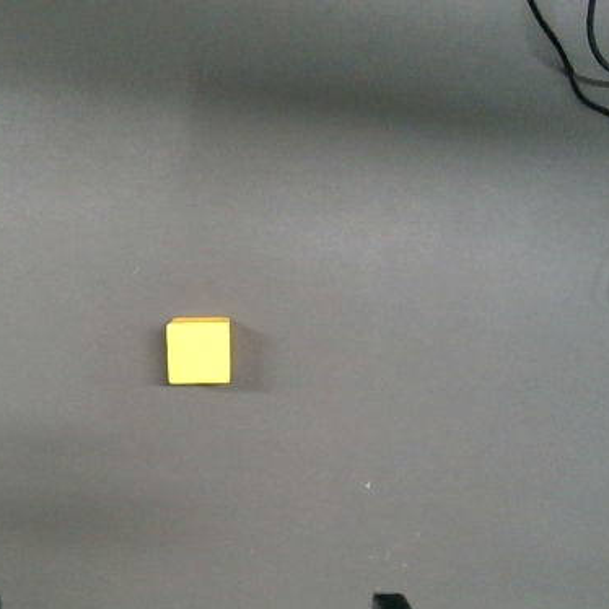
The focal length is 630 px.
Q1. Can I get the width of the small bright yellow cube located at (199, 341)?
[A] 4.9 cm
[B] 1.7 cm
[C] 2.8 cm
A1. A

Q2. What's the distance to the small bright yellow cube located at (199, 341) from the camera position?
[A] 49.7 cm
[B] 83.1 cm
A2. A

